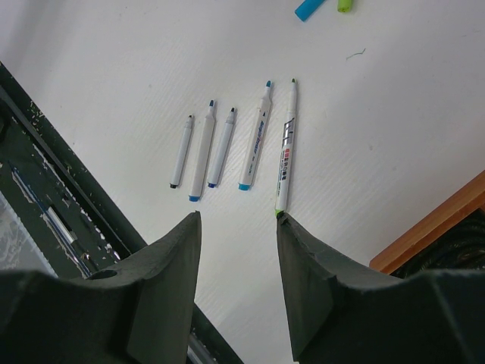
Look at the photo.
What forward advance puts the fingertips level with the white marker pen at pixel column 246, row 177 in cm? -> 11.1
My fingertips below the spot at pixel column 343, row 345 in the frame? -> no
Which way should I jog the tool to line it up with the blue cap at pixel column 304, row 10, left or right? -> right
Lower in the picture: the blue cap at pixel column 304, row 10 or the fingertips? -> the fingertips
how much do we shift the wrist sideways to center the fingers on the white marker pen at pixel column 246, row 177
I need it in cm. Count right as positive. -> 0.6
